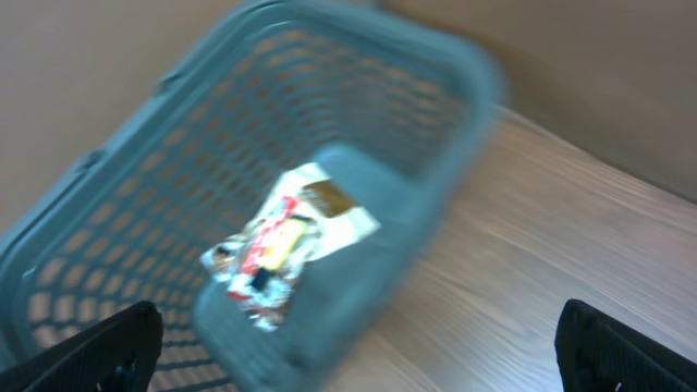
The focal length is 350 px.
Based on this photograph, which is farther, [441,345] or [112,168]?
[441,345]

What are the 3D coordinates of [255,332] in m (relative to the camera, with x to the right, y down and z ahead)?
(-0.130, 0.186, 0.485)

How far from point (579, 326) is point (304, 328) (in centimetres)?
44.0

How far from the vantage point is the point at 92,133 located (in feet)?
1.300

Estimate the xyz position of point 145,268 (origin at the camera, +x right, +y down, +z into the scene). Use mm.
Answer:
(-248, 86, 427)

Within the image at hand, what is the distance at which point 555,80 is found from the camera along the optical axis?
1.552ft

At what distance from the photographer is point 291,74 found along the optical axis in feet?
1.375

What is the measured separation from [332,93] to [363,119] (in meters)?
0.050

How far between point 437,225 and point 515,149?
170mm

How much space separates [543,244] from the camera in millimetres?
471

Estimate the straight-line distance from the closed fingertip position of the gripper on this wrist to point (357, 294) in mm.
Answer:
134

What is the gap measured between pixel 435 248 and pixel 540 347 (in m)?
0.427

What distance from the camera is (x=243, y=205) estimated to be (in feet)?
1.623

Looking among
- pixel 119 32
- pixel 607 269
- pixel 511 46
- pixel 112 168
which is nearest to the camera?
pixel 112 168

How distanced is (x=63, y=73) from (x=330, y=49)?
27.0cm

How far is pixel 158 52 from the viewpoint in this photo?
40.0 centimetres

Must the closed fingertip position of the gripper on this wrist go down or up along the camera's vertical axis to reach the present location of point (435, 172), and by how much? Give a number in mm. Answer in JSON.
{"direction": "up", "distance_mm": 51}

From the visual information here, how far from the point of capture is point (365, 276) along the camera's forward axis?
229 mm

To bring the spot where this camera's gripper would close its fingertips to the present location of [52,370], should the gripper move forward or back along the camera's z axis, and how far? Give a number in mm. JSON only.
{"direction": "back", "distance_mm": 32}

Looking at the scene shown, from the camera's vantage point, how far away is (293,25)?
37.0 centimetres

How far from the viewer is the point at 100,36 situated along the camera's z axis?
35.5 centimetres

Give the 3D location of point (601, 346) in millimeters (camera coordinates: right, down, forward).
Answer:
(46, 27, 64)

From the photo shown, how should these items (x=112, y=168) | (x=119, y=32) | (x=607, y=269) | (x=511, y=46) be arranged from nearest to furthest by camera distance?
1. (x=112, y=168)
2. (x=119, y=32)
3. (x=607, y=269)
4. (x=511, y=46)

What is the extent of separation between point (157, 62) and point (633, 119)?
0.573 m

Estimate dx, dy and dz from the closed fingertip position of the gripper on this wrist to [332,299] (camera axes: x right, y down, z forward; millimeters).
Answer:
(-22, 104, 379)

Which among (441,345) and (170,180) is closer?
(170,180)

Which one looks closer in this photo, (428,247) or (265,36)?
(265,36)
